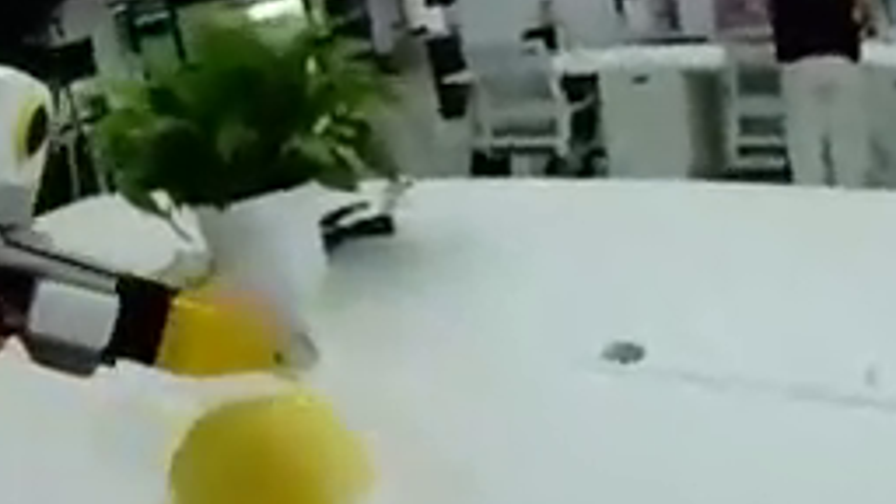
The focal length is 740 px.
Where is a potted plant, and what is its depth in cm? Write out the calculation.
Position in the image: (257, 120)
Edges: (196, 214), (315, 29)
Size in the image = √((315 − 196)² + (214 − 29)²) = 220 px
Physical size ≈ 25.9 cm
Depth = focal length × physical size / size in the image = 740 × 25.9 / 220 = 87.1 cm
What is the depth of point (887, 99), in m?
2.256
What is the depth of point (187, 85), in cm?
78.0
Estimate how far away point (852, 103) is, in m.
2.231
